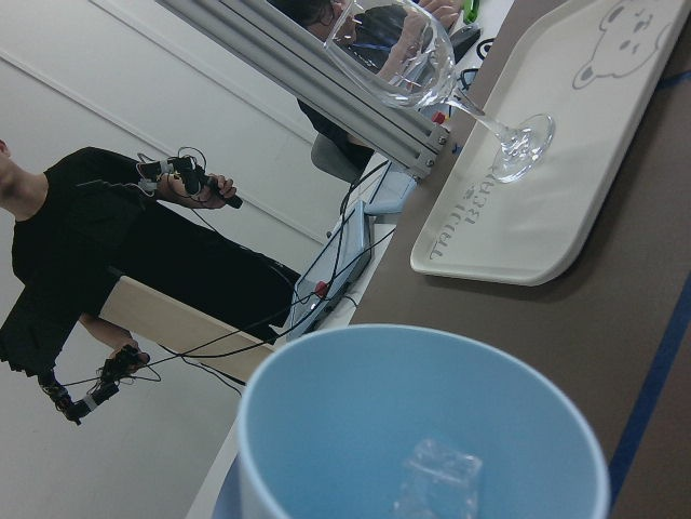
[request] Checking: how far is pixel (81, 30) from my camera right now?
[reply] approx. 2255 mm
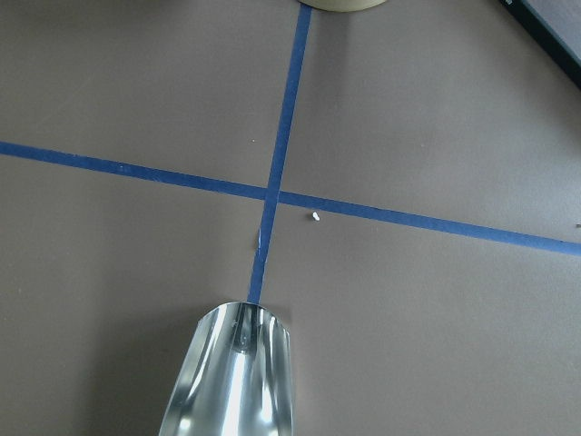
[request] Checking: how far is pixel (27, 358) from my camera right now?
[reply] approx. 332 mm
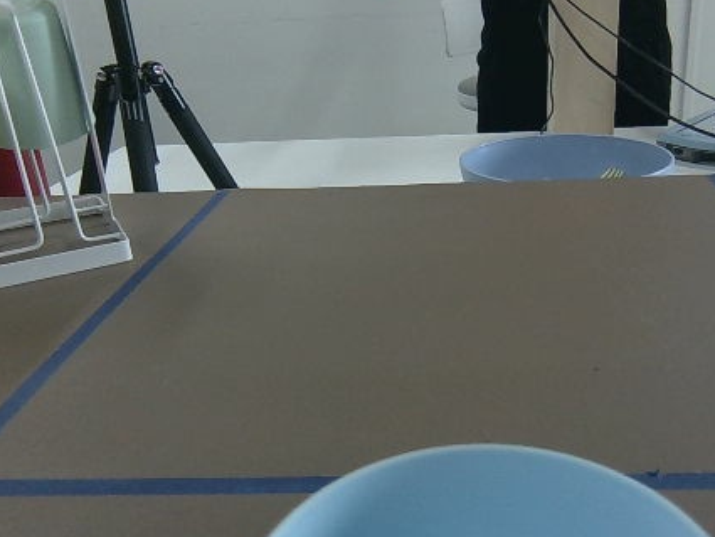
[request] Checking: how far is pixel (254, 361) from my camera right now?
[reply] approx. 389 mm
